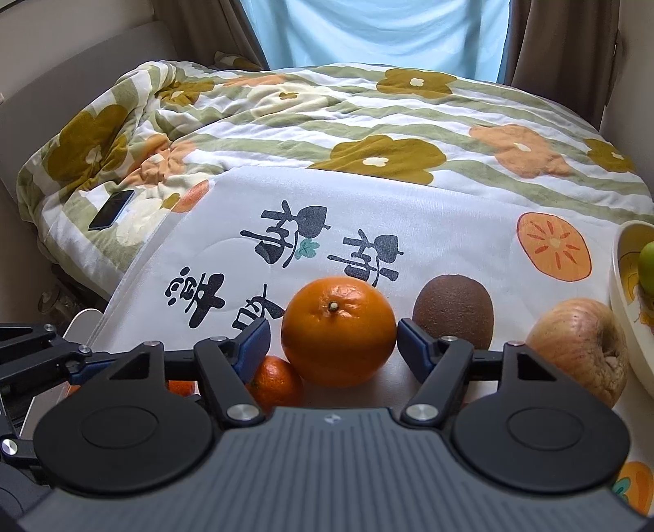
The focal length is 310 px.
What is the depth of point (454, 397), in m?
0.062
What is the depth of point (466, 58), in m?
1.115
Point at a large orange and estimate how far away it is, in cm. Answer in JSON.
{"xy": [337, 332], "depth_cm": 11.5}
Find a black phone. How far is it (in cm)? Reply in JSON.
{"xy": [112, 209], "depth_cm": 58.8}
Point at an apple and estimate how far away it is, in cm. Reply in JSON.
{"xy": [581, 350], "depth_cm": 9.8}
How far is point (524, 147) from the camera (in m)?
0.639
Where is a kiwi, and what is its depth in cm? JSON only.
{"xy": [453, 311], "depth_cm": 15.0}
